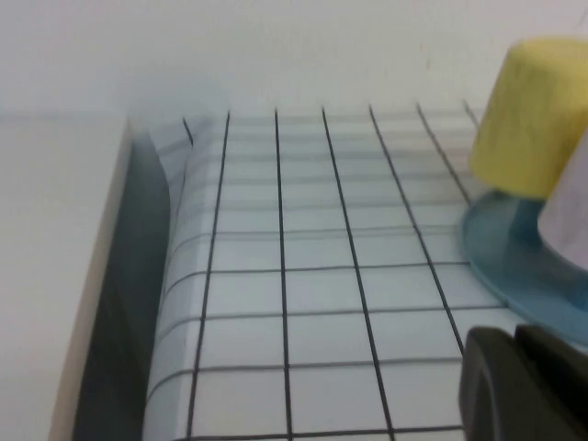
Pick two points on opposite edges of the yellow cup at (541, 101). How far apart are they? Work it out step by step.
True size ~ 9.3 cm
Endpoints: (509, 192), (565, 38)
Size in the image = sqrt((565 - 509)**2 + (192 - 38)**2) = 164 px
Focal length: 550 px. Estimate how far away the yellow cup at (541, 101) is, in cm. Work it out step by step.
Distance = focal length * true size / size in the image = 550 * 9.3 / 164 = 31.2 cm
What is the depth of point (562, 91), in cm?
30.9
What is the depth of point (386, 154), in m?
0.508
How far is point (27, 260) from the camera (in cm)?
38.3
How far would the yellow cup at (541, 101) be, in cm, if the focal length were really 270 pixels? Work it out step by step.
Distance = focal length * true size / size in the image = 270 * 9.3 / 164 = 15.3 cm
